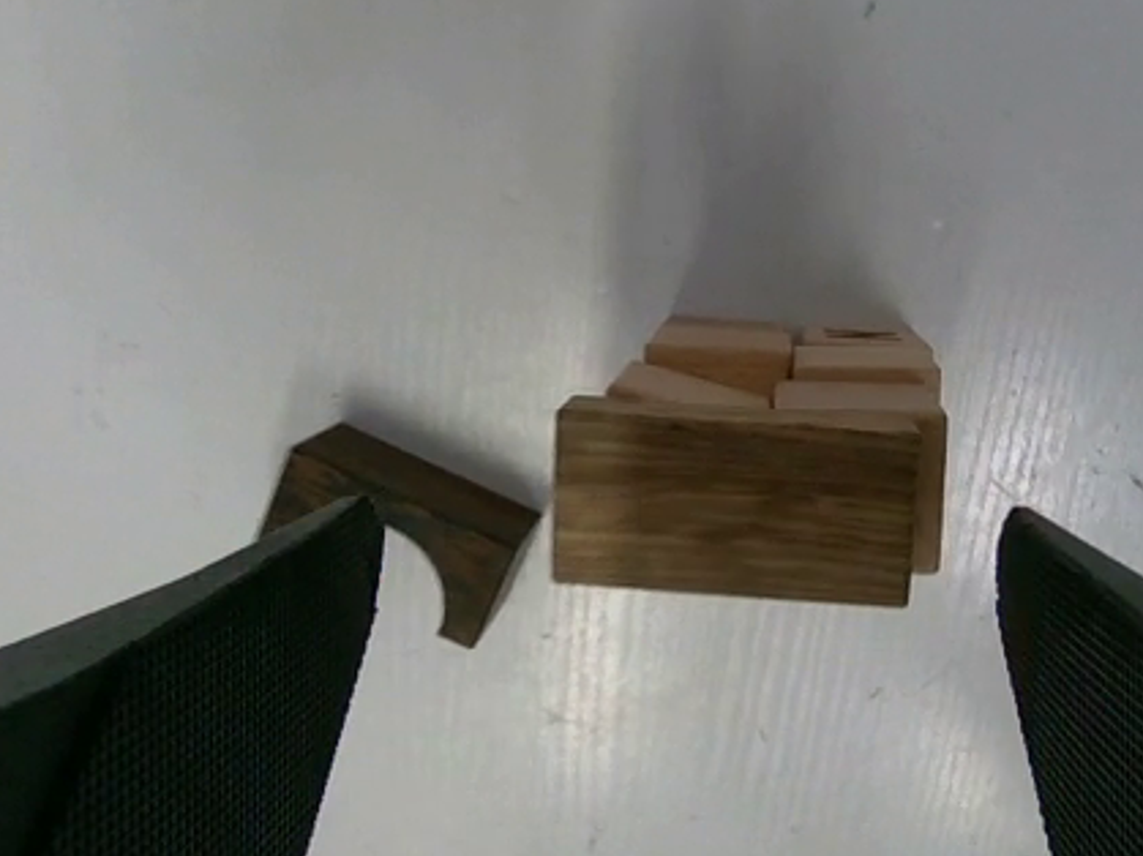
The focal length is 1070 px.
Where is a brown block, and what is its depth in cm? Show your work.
Pixel: (677, 497)
Edge pixels: (554, 492), (913, 511)
Size in the image = sqrt((913 - 554)^2 + (511 - 492)^2) = 360 px
Physical size: about 5.8 cm
Distance from the camera = focal length * physical size / size in the image = 1070 * 5.8 / 360 = 17.2 cm
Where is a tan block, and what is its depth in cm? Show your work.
Pixel: (907, 361)
Edge pixels: (795, 356), (939, 370)
Size in the image = sqrt((939 - 795)^2 + (370 - 356)^2) = 145 px
Physical size: about 2.9 cm
Distance from the camera = focal length * physical size / size in the image = 1070 * 2.9 / 145 = 21.4 cm
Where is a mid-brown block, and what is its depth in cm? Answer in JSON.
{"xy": [737, 353], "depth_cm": 21.4}
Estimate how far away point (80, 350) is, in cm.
28.2
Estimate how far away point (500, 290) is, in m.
0.274
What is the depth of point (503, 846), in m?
0.302
